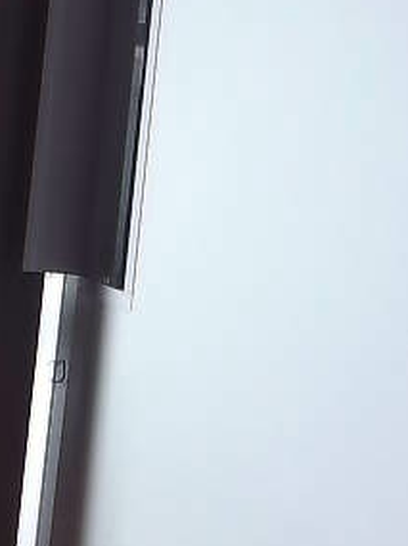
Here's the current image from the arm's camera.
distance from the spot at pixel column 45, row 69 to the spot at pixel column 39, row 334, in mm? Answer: 230 millimetres
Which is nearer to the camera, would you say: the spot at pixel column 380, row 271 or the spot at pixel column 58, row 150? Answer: the spot at pixel column 380, row 271
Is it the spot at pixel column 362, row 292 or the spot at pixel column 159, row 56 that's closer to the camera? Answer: the spot at pixel column 362, row 292
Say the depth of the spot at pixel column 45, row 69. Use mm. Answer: 701 millimetres
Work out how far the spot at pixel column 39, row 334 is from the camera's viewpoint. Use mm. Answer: 764 millimetres
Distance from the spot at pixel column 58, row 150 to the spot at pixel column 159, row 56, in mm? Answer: 136 millimetres
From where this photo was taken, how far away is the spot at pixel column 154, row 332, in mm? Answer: 612 millimetres
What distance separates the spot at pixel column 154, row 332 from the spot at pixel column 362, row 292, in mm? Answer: 233 millimetres
